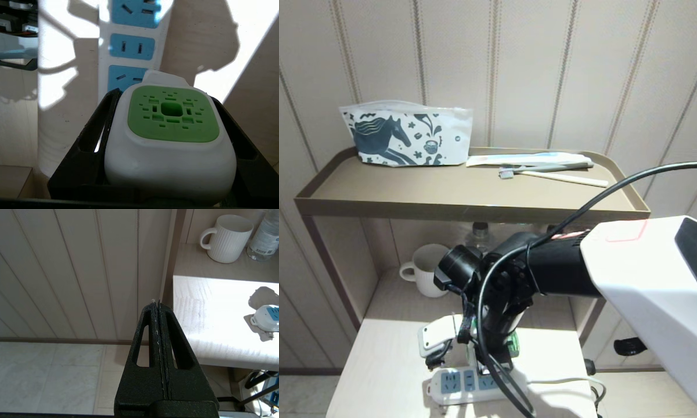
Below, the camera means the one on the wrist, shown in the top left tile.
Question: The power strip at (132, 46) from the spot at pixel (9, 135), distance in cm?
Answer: 133.1

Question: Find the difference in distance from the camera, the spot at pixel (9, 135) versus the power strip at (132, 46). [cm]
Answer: 103.4

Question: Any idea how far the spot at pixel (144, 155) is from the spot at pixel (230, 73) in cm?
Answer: 17.1

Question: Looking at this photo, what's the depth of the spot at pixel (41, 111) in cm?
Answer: 21.5

